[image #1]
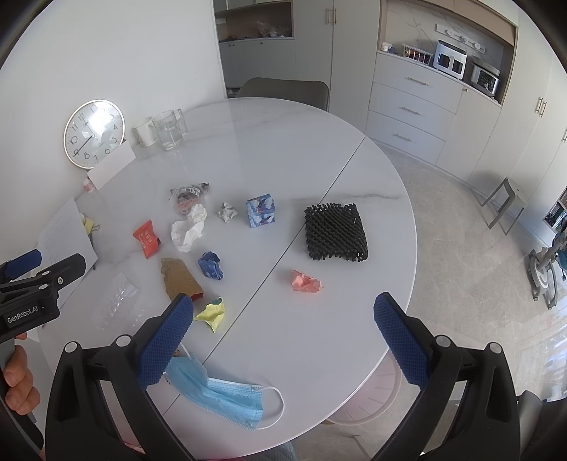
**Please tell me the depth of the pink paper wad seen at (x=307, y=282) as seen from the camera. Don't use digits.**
Three hundred forty-five millimetres

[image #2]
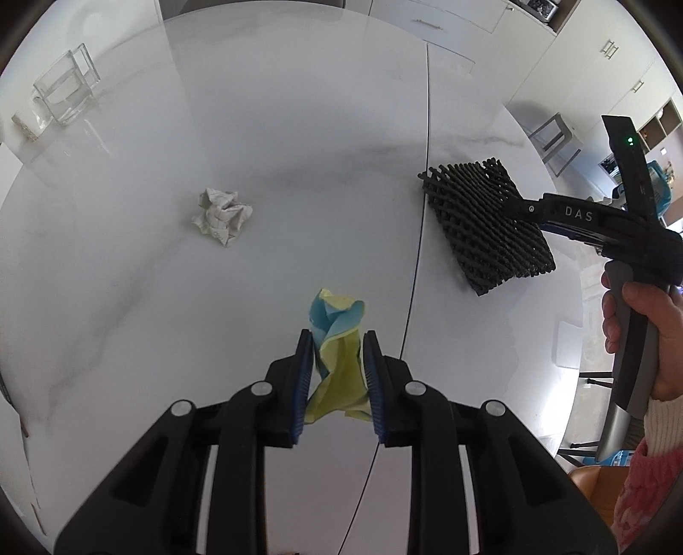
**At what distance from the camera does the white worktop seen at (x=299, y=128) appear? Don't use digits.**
Two hundred fourteen millimetres

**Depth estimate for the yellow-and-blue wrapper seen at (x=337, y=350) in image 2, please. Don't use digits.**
One hundred four millimetres

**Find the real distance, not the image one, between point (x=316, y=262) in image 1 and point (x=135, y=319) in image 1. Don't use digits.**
Three hundred fifty-nine millimetres

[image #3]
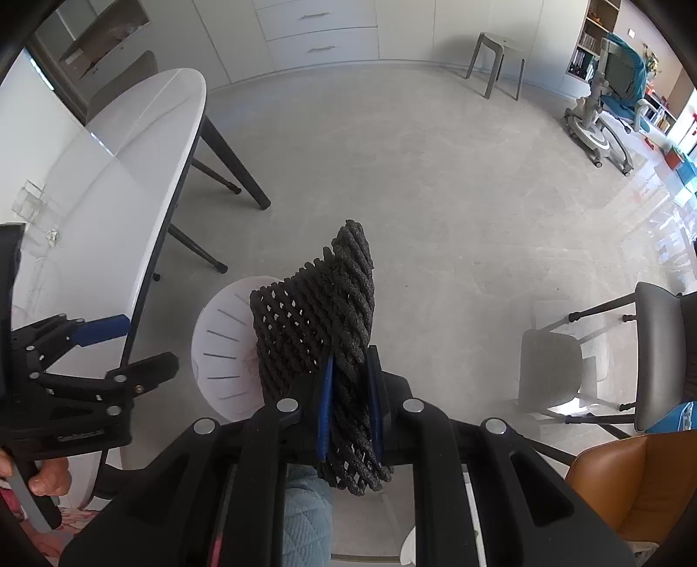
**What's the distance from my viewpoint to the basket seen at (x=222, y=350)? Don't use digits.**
Four hundred eighty millimetres

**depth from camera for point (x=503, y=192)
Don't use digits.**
One thousand thirty millimetres

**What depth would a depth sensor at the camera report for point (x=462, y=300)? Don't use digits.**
Nine hundred five millimetres

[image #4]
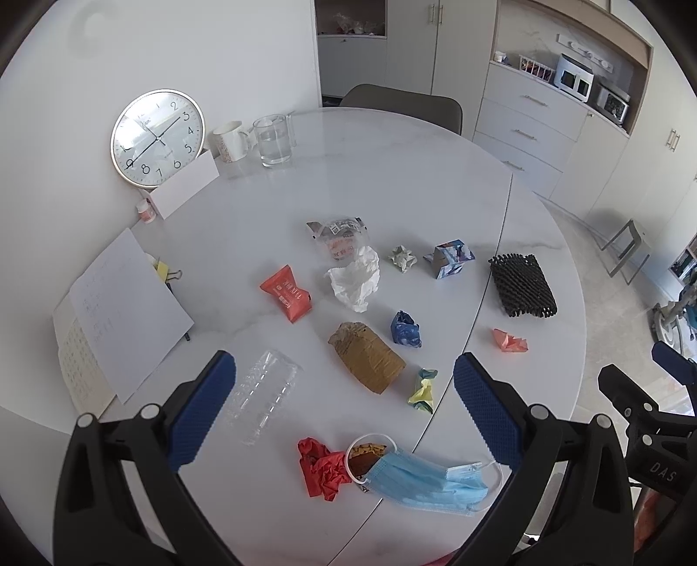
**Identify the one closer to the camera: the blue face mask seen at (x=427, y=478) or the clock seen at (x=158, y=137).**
The blue face mask

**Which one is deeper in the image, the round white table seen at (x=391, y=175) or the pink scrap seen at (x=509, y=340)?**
The round white table

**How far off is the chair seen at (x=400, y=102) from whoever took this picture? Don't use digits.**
Eight hundred millimetres

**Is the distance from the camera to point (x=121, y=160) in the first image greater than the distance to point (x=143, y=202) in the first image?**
Yes

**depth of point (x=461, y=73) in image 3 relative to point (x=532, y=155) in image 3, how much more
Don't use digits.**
Two hundred seventy-seven millimetres

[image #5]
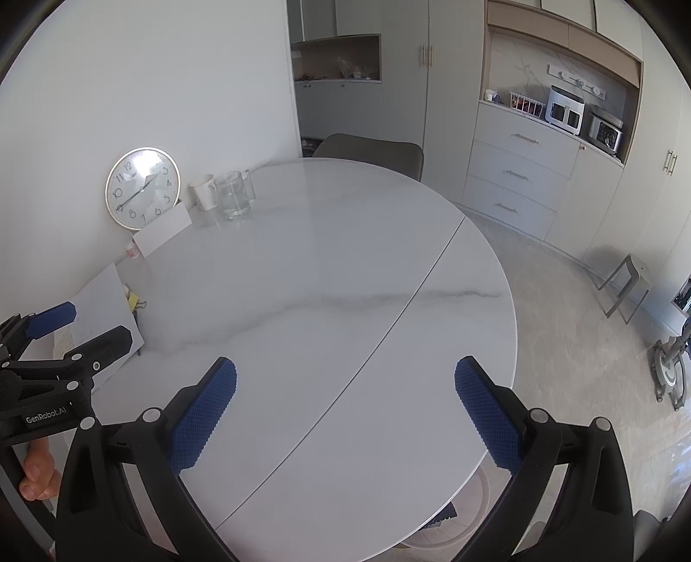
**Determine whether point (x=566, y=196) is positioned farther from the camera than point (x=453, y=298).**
Yes

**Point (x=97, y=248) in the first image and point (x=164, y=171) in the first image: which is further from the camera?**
Point (x=164, y=171) in the first image

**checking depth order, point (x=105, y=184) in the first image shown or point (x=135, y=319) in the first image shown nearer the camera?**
Point (x=135, y=319) in the first image shown

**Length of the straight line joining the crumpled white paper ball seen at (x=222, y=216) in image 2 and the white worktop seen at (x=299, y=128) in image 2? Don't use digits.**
One hundred eighteen millimetres

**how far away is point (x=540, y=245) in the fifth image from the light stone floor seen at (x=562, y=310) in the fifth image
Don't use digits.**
Six hundred fifty-seven millimetres

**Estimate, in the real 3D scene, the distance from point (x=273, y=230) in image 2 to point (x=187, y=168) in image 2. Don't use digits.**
One hundred five millimetres

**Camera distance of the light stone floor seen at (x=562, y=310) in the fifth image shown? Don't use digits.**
One thousand two hundred ninety-seven millimetres

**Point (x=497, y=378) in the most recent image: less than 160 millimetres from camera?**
No

